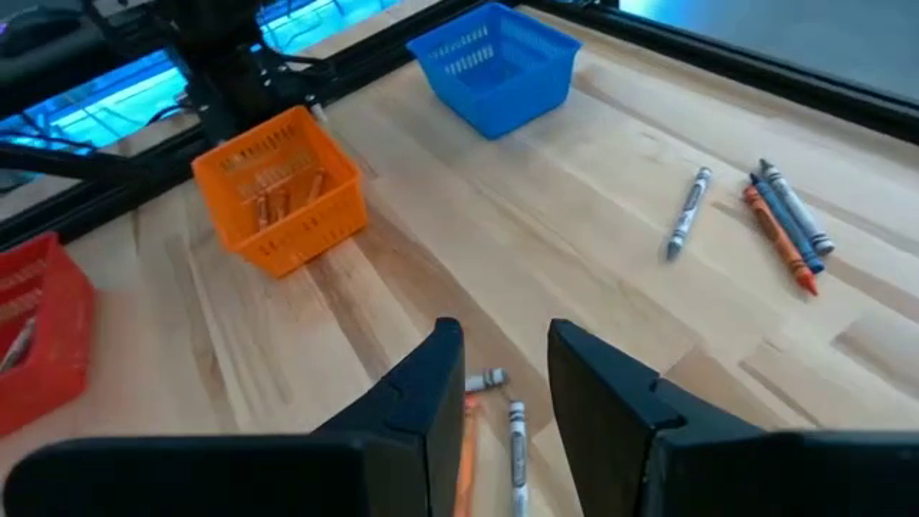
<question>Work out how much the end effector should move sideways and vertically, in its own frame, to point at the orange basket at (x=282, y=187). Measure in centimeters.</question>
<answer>Left by 19.6 cm, down by 3.8 cm.</answer>
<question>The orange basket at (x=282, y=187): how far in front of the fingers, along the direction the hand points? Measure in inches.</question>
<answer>14.1 in.</answer>
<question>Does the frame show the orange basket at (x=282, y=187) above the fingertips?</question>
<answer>Yes.</answer>
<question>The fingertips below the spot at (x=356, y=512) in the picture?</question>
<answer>No.</answer>
